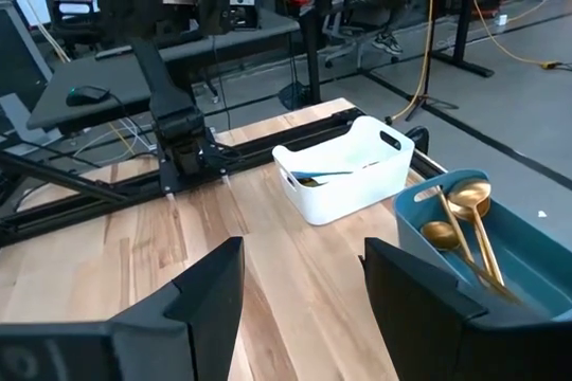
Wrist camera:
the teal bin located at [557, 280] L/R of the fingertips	right
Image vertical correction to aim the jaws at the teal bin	down
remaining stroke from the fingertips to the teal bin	0.225 metres
